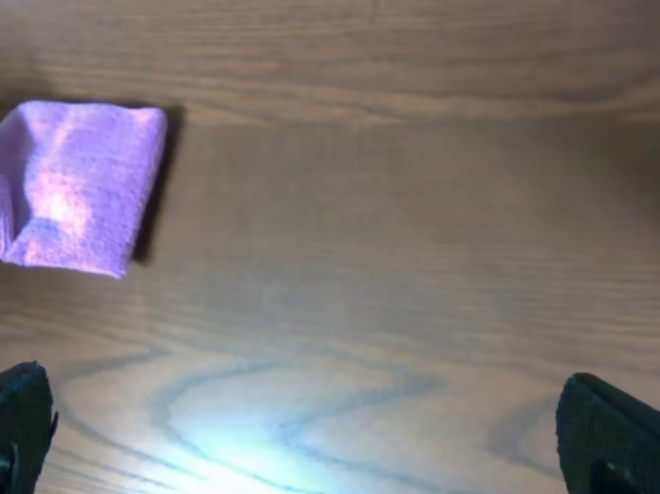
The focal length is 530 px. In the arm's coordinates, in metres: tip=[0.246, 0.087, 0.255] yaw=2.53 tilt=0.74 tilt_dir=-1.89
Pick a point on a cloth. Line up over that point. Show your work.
Cloth: at (52, 197)
Going straight down, the gripper lands at: (405, 381)
Error right in the picture ≈ -0.258 m
Error up in the picture ≈ 0.133 m
Picture right, in the arm's axes = (cos(yaw), sin(yaw)) = (cos(2.53), sin(2.53)) = (-0.819, 0.574)
Picture up, in the arm's axes = (-sin(yaw), cos(yaw)) = (-0.574, -0.819)
Move = error right × picture right + error up × picture up = -0.258 × (-0.819, 0.574) + 0.133 × (-0.574, -0.819) = (0.135, -0.257) m
Goal = tip + move = (0.246, 0.087) + (0.135, -0.257) = (0.381, -0.170) m
Distance to move = √(0.135² + (-0.257)²) = 0.290 m
Lined up before the move (within 0.02 m)? 0.290 ≥ 0.02, so no
